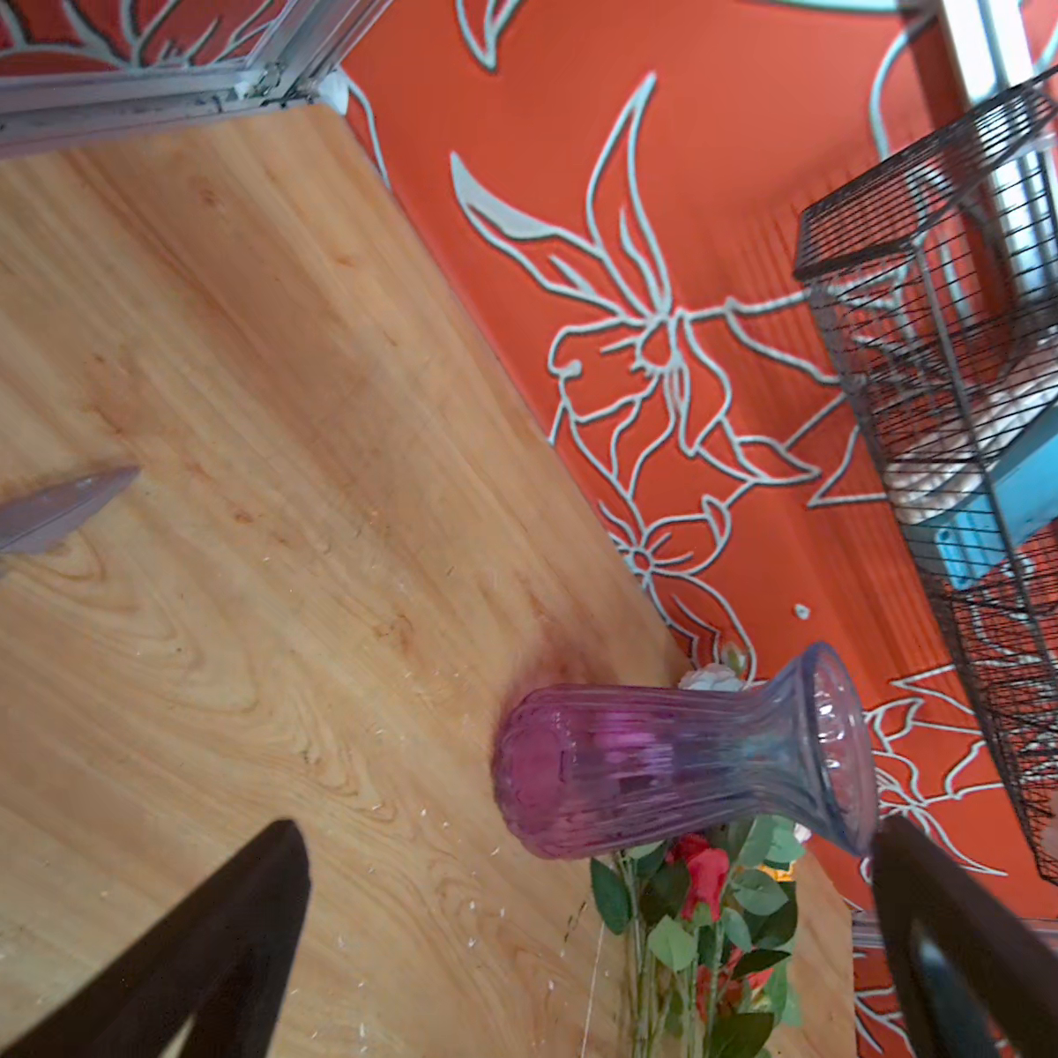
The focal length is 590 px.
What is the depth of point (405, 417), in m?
0.425
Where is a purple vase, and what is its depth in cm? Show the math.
Location: (621, 765)
Endpoints: (495, 753), (869, 749)
Size in pixels = √((869 − 495)² + (753 − 749)²) = 374 px
Real size ≈ 23.0 cm
Distance = focal length × real size ÷ size in pixels = 590 × 23.0 ÷ 374 = 36.3 cm
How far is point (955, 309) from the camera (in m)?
0.421
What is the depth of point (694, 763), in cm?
33.0
